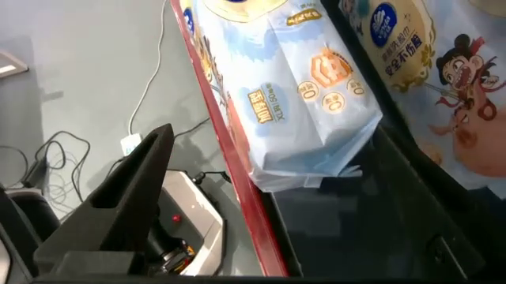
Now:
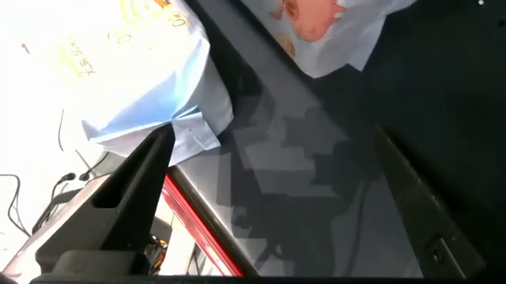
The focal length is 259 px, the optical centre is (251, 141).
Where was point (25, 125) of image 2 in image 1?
[110, 101]
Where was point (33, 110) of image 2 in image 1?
[120, 90]
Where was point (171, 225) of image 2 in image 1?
[205, 237]
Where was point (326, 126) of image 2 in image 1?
hidden
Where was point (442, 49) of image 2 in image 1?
out of view
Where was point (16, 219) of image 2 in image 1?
[76, 180]
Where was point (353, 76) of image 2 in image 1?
[492, 202]
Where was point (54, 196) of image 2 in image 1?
[111, 170]
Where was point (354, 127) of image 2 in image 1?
hidden
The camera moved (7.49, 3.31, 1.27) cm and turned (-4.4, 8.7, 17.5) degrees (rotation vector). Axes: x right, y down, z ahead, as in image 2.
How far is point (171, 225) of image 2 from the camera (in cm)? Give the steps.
Same point in image 1: (205, 237)
Lens distortion: small
With the camera's turn undone = (205, 237) rotated by (4.4, -8.7, -17.5) degrees = (194, 233)
Parallax in x = 194 - 171 = 23 px
Pixels from centre = 194 - 251 = -57 px
Depth = (focal length * move right - pixels from centre * move ahead) / parallax = (259 * 7.49 - (-57) * 1.27) / 23 = (1939.91 - (-72.39)) / 23 = 2012.3 / 23 = 87.5 cm
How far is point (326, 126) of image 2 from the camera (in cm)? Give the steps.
Same point in image 1: hidden, so can't triangulate
Estimated depth ≈ 21.0 cm
